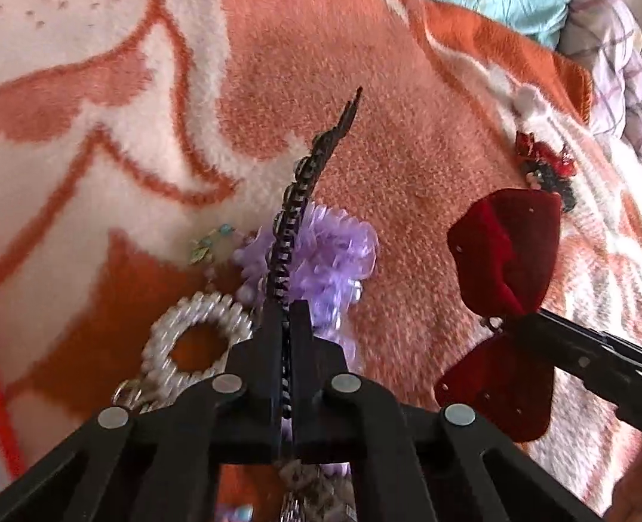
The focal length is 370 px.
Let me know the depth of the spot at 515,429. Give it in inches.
6.0 inches.
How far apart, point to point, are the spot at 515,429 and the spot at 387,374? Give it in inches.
Around 3.3 inches, point to point.
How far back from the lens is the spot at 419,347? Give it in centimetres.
About 22.1 centimetres from the camera.
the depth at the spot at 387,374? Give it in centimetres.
That's 21.0 centimetres.
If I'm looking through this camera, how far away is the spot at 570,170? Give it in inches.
Depth: 13.5 inches.
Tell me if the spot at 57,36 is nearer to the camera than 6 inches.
no
